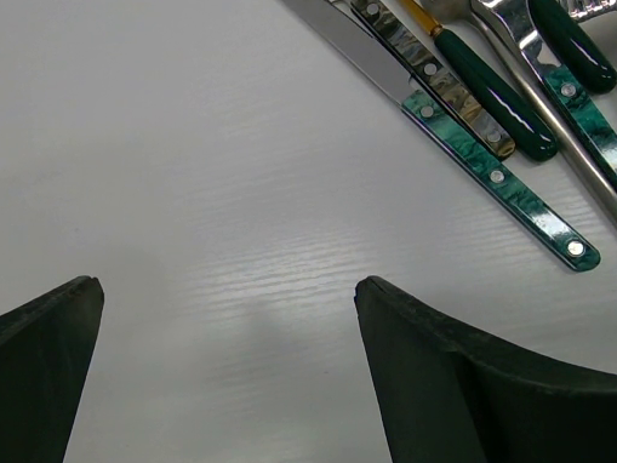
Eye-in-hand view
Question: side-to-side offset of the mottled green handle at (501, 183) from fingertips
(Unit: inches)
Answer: 5 to the right

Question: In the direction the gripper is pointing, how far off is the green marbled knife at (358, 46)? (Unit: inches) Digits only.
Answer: 6

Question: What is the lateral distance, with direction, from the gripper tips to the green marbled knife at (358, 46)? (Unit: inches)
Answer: 3 to the right

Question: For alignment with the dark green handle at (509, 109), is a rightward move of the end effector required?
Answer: yes

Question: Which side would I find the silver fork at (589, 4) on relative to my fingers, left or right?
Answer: right

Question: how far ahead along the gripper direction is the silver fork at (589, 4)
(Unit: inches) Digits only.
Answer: 6

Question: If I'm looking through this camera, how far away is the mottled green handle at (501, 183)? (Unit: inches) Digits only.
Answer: 9

